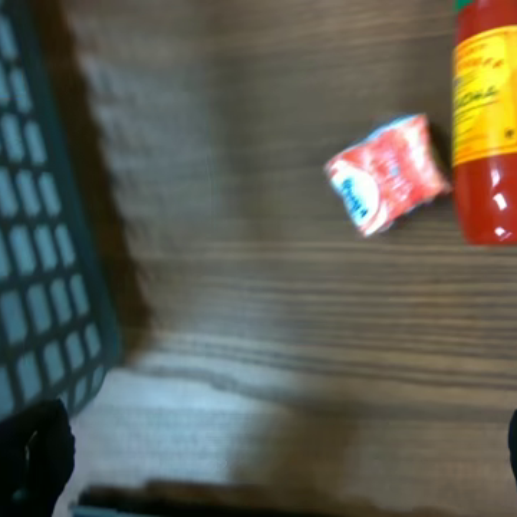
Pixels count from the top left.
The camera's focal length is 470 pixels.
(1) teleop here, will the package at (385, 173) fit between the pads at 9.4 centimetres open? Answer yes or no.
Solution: Yes.
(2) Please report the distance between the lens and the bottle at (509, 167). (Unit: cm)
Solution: 25.9 centimetres.
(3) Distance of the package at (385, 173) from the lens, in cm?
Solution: 29.6 centimetres.
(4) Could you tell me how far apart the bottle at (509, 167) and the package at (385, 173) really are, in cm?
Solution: 7.3 centimetres.
